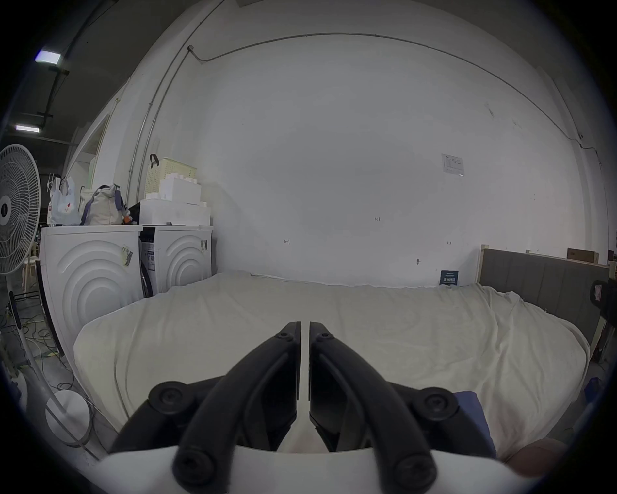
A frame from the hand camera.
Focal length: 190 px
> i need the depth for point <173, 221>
95.7 centimetres from the camera.
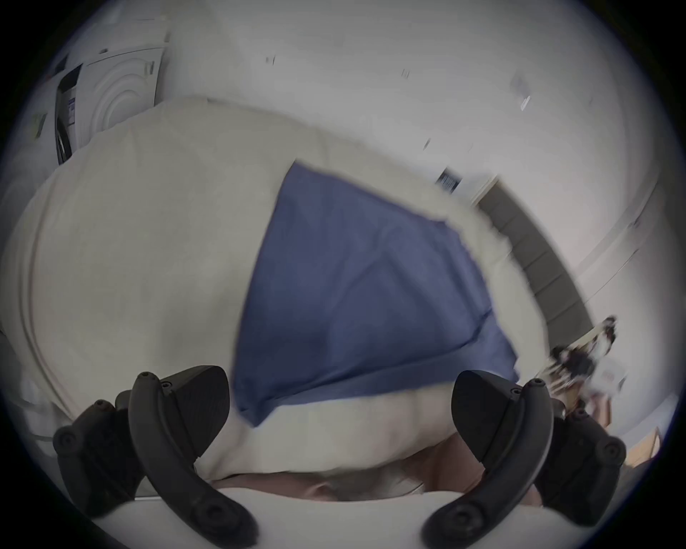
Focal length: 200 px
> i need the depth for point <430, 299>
37.7 centimetres from the camera.
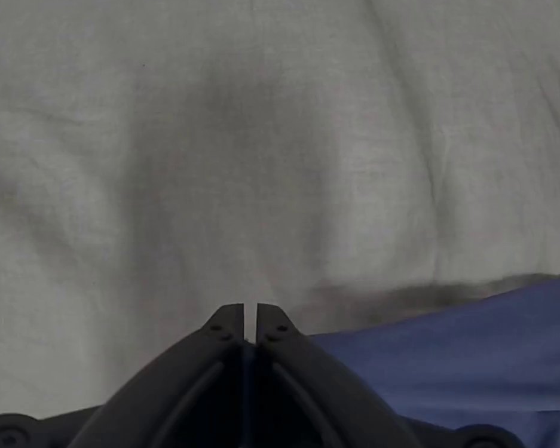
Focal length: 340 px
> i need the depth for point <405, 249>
16.4 centimetres from the camera.
